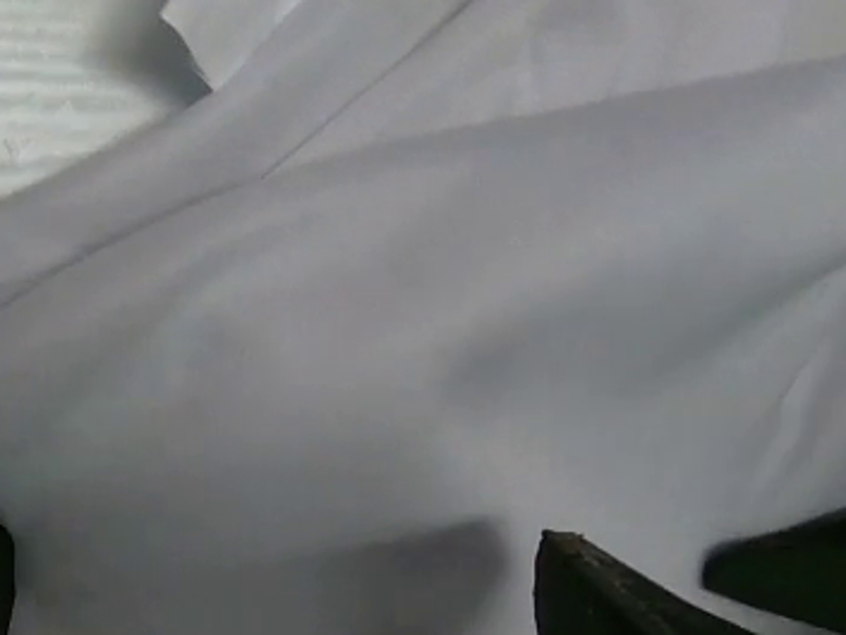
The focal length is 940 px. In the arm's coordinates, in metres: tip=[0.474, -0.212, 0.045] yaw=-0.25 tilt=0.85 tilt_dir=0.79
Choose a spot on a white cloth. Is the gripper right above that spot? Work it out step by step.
White cloth: pixel (492, 267)
Where the gripper would land: (229, 530)
Error right in the picture ≈ 0.048 m
Error up in the picture ≈ 0.044 m
Picture right, in the arm's axes = (cos(yaw), sin(yaw)) = (cos(-0.25), sin(-0.25)) = (0.969, -0.247)
Picture up, in the arm's axes = (-sin(yaw), cos(yaw)) = (0.247, 0.969)
Move = error right × picture right + error up × picture up = 0.048 × (0.969, -0.247) + 0.044 × (0.247, 0.969) = (0.057, 0.031) m
Goal = tip + move = (0.474, -0.212) + (0.057, 0.031) = (0.531, -0.181) m
Distance to move = √(0.057² + 0.031²) = 0.065 m
Lined up (within 0.02 m)? 0.065 ≥ 0.02, so no
